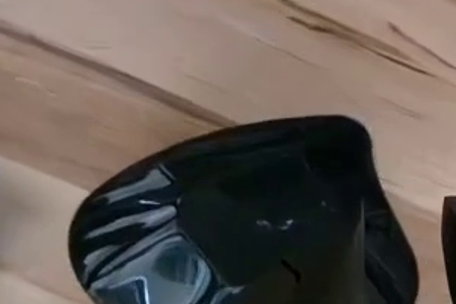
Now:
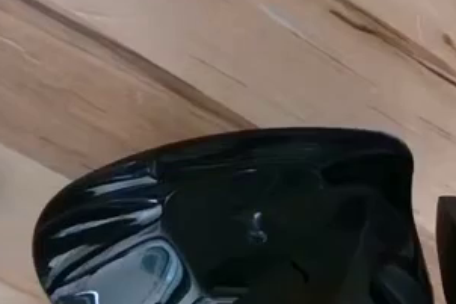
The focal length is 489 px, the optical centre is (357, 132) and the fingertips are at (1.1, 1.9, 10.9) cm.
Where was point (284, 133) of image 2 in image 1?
[262, 128]
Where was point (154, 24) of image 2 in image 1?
[145, 51]
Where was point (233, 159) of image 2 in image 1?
[224, 157]
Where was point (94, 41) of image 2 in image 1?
[98, 71]
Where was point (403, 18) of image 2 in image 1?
[352, 15]
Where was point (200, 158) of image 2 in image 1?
[194, 159]
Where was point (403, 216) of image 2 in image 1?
[372, 186]
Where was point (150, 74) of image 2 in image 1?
[147, 93]
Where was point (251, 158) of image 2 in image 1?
[240, 154]
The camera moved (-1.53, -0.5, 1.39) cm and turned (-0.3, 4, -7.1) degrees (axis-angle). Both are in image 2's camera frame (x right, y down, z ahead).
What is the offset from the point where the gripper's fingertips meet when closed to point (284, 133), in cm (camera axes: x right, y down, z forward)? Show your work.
Same point in image 1: (262, 128)
Lens distortion: small
With the camera's turn undone = (262, 128) rotated by (0.3, -4, 7.1) degrees = (228, 111)
Parallax in x = 228 - 284 = -56 px
Pixels from centre = 228 - 357 = -129 px
Depth = (focal length · move right - pixels from centre · move ahead) / parallax = (489 · (-1.53) - (-129) · 1.39) / (-56) = (-748.17 - (-179.31)) / (-56) = -568.86 / (-56) = 10.2 cm
Right of the camera = (x - centre x) · depth / focal length = (284 - 357) · 10.2 / 489 = -1.5 cm
Down from the camera = (y - centre y) · depth / focal length = (133 - 132) · 10.2 / 489 = 0.0 cm
From the fingertips = (right, down, depth) - fingertips = (-1.5, 0.0, 10.2) - (1.1, 1.9, 10.9) = (-2.6, -1.9, -0.7) cm
Would the fingertips close on that exact spot? no
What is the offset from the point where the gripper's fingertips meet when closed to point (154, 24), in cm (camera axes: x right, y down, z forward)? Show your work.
Same point in image 1: (145, 51)
Lens distortion: small
With the camera's turn undone = (145, 51) rotated by (0.3, -4, 7.1) degrees = (115, 17)
Parallax in x = 115 - 154 = -39 px
Pixels from centre = 115 - 357 = -242 px
Depth = (focal length · move right - pixels from centre · move ahead) / parallax = (489 · (-1.53) - (-242) · 1.39) / (-39) = (-748.17 - (-336.38)) / (-39) = -411.79 / (-39) = 10.6 cm
Right of the camera = (x - centre x) · depth / focal length = (154 - 357) · 10.6 / 489 = -4.4 cm
Down from the camera = (y - centre y) · depth / focal length = (24 - 132) · 10.6 / 489 = -2.3 cm
From the fingertips = (right, down, depth) - fingertips = (-4.4, -2.3, 10.6) - (1.1, 1.9, 10.9) = (-5.5, -4.2, -0.3) cm
Would the fingertips close on that exact spot? no
